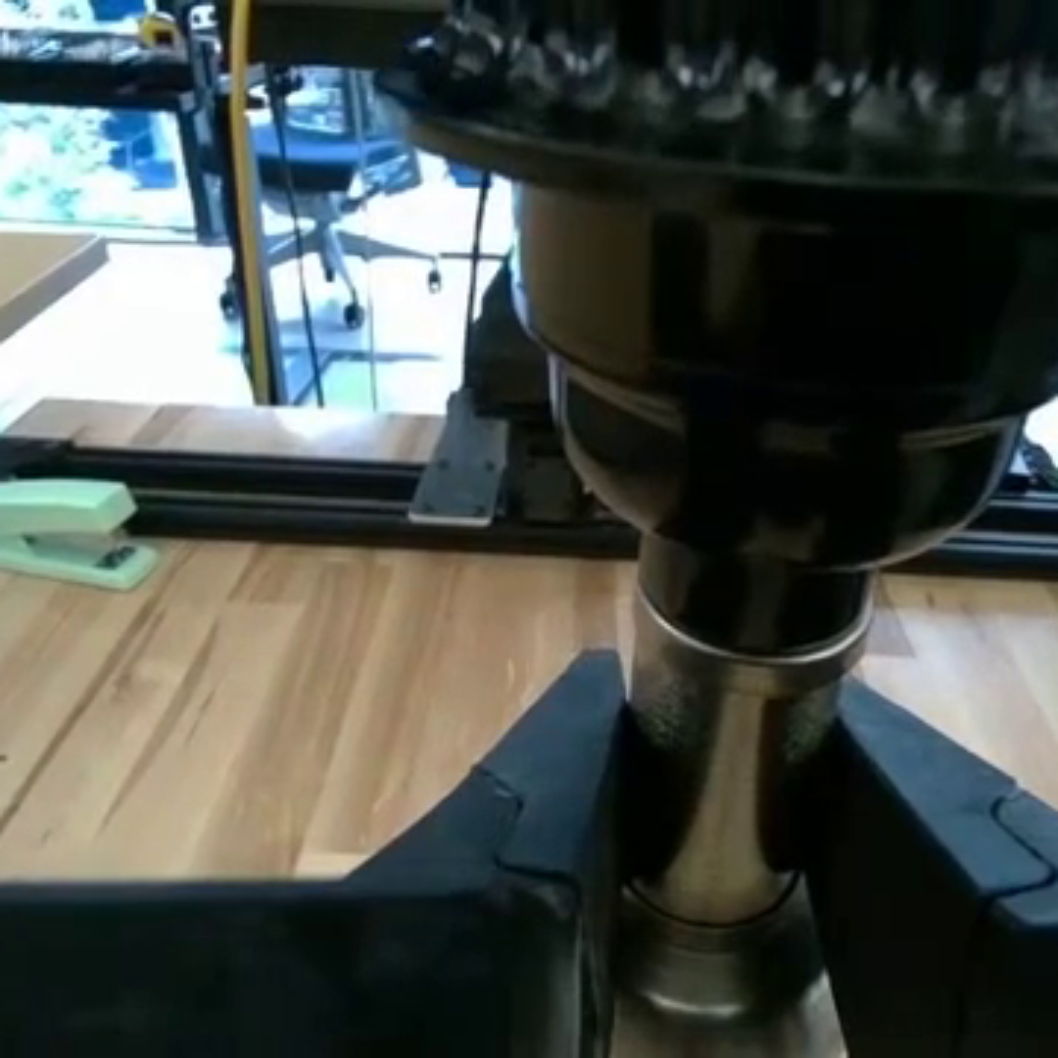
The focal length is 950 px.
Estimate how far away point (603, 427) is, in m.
0.07
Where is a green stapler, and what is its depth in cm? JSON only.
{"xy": [24, 527], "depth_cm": 55.7}
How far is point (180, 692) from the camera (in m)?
0.49
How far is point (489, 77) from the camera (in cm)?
6.1
